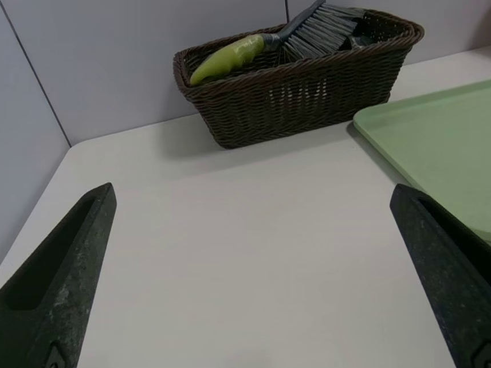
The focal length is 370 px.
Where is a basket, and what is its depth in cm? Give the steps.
Location: (281, 98)
Edges: (191, 102), (409, 50)
Size in the image = sqrt((409 - 191)^2 + (102 - 50)^2) = 224 px
Real size ≈ 25.6 cm
Distance from the camera = focal length * real size / size in the image = 370 * 25.6 / 224 = 42.3 cm
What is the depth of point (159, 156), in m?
0.53
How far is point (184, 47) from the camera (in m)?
0.57
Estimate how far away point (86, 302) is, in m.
0.09
